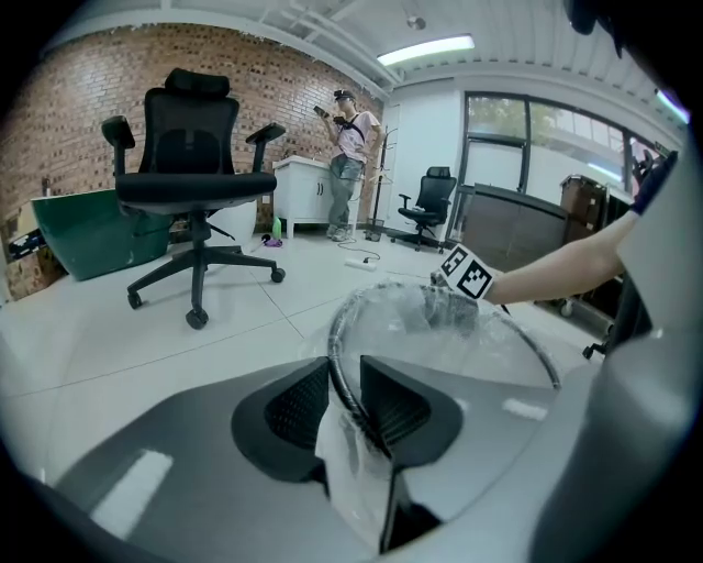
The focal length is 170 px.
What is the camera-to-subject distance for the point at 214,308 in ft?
1.66

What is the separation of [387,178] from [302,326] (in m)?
2.63

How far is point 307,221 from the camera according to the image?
65.67 inches

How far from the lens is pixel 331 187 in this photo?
160.6 centimetres

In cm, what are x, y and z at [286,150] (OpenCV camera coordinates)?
(-69.5, -150.1, 156.3)

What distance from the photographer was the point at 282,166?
4.720 feet

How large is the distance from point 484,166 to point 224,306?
127.25 inches

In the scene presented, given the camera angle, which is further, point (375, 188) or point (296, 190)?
point (375, 188)

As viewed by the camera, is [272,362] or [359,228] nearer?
[272,362]

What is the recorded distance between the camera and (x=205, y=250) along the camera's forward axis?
1.880 feet

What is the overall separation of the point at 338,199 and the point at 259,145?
105.2 cm

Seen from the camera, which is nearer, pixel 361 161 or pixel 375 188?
pixel 361 161

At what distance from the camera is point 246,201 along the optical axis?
1.637ft

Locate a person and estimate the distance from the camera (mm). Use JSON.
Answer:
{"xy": [349, 166], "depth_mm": 1382}

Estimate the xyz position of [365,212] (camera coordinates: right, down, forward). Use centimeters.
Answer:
(32.6, -118.3, 277.8)

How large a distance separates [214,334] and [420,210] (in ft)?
7.44

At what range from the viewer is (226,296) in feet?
1.91

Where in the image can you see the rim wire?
[335,344]

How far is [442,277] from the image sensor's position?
28.1 cm
